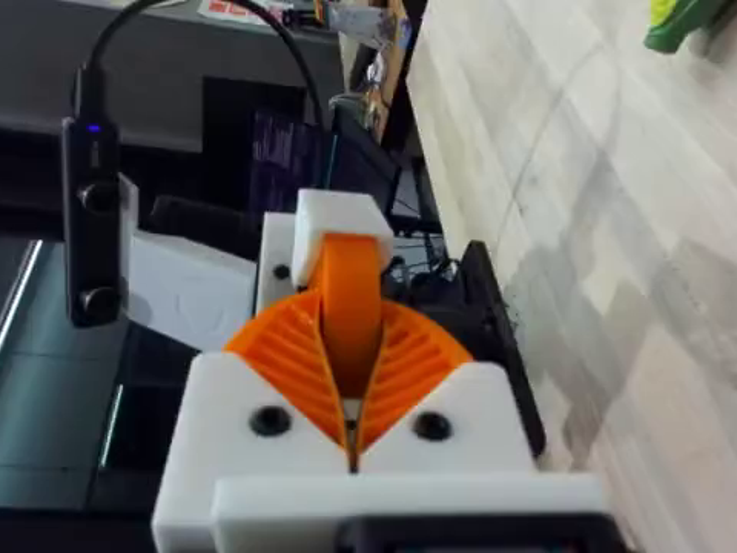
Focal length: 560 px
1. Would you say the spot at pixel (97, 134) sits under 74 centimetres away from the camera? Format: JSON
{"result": true}
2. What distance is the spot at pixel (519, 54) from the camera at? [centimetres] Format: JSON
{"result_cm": 47.1}
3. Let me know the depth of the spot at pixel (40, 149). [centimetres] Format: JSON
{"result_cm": 328.5}
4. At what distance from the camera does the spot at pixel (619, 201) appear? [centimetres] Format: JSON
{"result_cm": 32.4}
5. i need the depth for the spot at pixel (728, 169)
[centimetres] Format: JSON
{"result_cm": 25.2}
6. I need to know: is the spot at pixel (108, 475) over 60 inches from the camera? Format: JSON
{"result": true}
